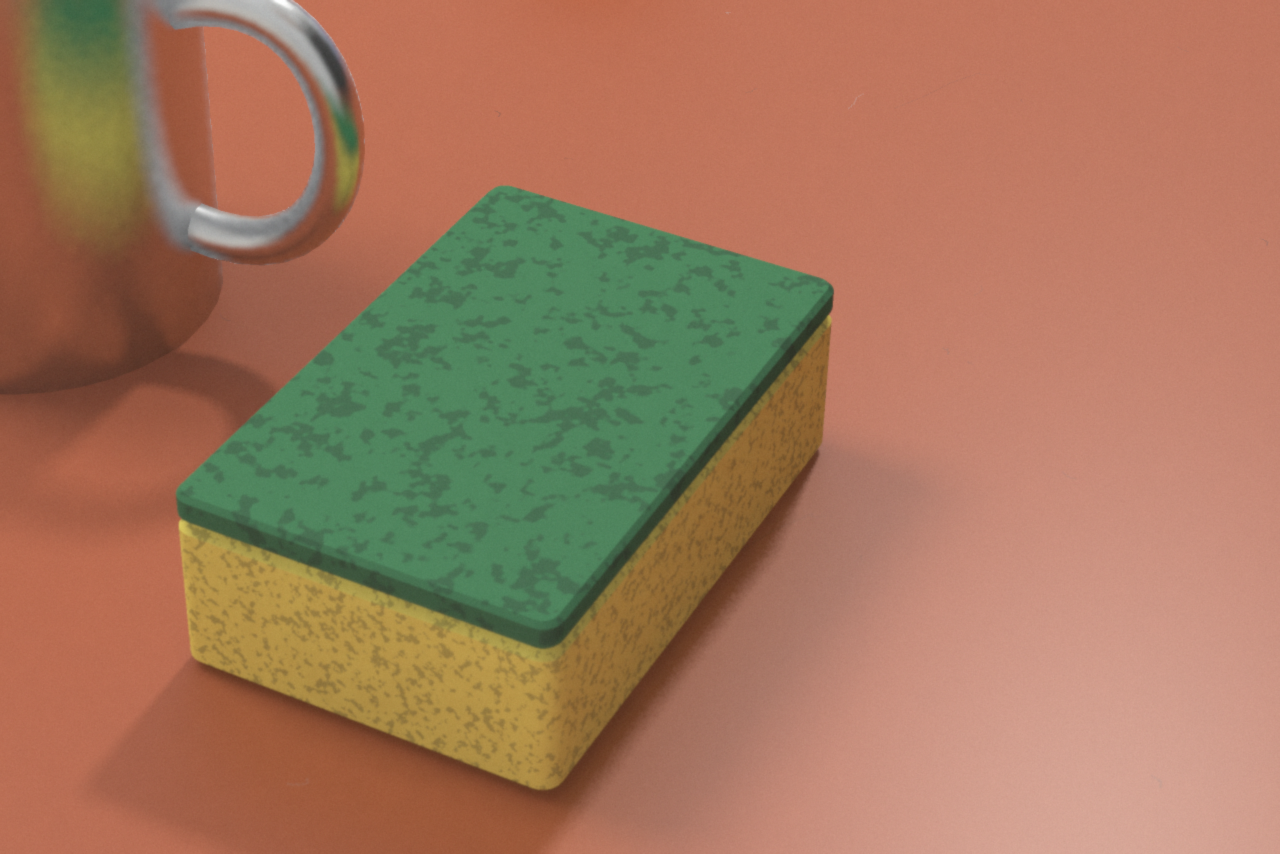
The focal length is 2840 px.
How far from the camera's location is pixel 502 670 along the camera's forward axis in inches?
18.38

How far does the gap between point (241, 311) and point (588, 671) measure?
0.502ft

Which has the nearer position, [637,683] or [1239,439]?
[637,683]

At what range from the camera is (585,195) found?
2.075ft

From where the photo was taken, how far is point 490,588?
0.46 m

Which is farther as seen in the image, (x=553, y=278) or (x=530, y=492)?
(x=553, y=278)

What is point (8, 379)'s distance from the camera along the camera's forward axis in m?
0.57

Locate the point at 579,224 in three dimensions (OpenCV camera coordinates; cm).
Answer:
(-1.2, -3.9, 55.2)

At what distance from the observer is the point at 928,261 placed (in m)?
0.61

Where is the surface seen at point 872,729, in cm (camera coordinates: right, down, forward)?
(4.1, 5.3, 49.6)

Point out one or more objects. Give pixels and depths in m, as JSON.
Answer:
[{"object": "sponge", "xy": [507, 481], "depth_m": 0.487}]

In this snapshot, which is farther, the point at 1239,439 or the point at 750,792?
the point at 1239,439

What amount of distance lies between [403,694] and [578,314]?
0.280 ft

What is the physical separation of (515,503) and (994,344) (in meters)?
0.15

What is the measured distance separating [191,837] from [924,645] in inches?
5.35

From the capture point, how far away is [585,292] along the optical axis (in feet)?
1.75

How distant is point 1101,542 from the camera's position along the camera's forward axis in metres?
0.54

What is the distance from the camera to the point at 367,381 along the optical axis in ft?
1.67
